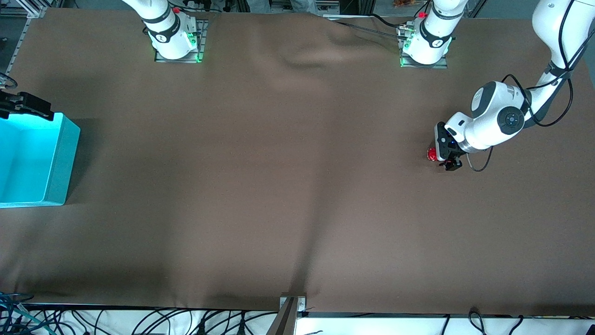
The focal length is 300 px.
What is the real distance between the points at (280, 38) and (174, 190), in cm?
74.3
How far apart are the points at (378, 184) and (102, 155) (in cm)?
101.5
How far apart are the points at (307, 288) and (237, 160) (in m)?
0.503
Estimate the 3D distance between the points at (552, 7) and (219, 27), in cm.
113.2
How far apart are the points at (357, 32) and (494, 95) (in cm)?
68.0
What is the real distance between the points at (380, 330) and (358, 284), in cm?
14.8
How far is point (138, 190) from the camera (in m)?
1.078
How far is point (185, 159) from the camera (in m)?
1.115
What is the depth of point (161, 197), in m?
1.073
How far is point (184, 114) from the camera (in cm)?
117.5
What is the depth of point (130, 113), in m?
1.175
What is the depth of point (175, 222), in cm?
104.0
